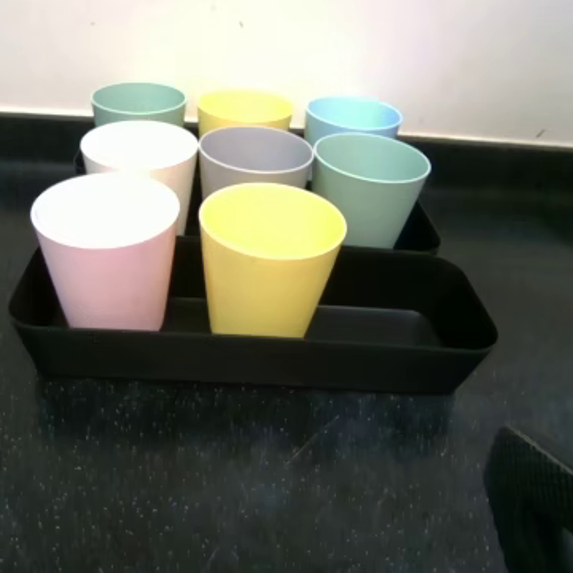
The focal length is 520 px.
If the robot grabbed at the view's centre and missed the pink cup seen at (104, 215), on which side of the pink cup seen at (104, 215) did that attempt land, left or right?
Right
Would sliding the grey cup seen at (252, 153) leftward in the image start closing the horizontal gap to the pink cup seen at (104, 215)?
Yes
Which way should the wrist shift in the image, left or right, to go from hovering above the grey cup seen at (252, 153) to hovering above the white cup seen at (142, 148)?
Left
